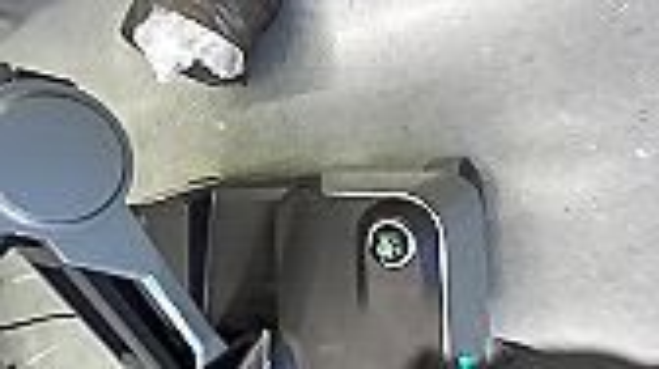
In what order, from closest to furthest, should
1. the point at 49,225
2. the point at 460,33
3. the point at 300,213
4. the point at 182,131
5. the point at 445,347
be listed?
the point at 49,225 < the point at 445,347 < the point at 300,213 < the point at 460,33 < the point at 182,131

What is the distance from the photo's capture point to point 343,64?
0.707 m

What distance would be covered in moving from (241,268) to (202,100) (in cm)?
54.0

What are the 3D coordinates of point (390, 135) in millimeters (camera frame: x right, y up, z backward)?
(117, 93, -673)

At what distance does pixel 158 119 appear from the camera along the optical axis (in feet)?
3.425

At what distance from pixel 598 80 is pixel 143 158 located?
1145mm

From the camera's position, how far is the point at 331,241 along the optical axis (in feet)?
1.443

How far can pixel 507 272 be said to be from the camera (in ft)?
1.932

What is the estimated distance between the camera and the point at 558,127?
535 mm

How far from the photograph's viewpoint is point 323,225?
447 mm

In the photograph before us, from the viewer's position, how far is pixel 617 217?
508mm

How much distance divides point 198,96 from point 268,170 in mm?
306

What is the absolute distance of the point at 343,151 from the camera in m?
0.728

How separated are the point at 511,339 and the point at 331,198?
1.377 ft

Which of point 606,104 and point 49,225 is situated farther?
point 606,104

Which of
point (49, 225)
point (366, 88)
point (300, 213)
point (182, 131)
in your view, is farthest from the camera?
point (182, 131)

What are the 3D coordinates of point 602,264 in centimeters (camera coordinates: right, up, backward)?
(40.4, -11.9, -52.3)

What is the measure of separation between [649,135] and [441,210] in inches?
13.60

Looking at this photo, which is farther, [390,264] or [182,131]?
[182,131]

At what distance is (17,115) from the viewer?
0.266 meters

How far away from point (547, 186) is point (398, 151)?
0.817 feet

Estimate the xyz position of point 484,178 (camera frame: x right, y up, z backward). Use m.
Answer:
(0.261, 0.010, -0.594)

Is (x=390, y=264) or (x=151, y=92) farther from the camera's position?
(x=151, y=92)
